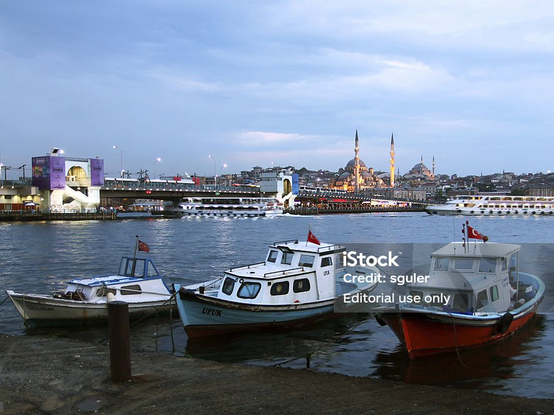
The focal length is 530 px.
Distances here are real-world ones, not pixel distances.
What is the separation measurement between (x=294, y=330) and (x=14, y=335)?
8.00 meters

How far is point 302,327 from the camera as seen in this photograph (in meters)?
17.1

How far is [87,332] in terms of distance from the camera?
16.5m

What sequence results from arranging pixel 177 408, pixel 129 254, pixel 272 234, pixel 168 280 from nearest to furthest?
pixel 177 408
pixel 168 280
pixel 129 254
pixel 272 234

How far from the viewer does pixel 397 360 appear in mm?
13964

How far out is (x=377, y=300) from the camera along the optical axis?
64.9 feet

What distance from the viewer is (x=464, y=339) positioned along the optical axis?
13936 millimetres

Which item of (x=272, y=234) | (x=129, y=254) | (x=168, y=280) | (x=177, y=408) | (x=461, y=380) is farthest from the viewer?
(x=272, y=234)

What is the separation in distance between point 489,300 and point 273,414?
919 centimetres

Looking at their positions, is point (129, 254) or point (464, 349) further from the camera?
point (129, 254)

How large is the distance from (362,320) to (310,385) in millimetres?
9566

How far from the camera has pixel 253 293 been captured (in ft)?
52.9

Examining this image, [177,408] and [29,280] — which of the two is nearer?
[177,408]

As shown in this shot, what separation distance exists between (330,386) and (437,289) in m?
6.13

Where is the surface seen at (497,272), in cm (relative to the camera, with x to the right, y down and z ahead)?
(614, 183, 1494)

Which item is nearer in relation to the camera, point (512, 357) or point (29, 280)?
point (512, 357)

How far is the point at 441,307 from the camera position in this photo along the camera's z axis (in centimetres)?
1416

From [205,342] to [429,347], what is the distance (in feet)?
20.6

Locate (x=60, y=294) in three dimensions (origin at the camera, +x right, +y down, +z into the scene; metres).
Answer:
(-7.48, 3.00, 18.36)

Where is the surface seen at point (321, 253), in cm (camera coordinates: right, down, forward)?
(145, 150, 1741)

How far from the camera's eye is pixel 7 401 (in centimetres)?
799

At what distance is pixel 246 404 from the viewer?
26.4 ft

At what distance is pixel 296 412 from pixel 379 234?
63.8 m
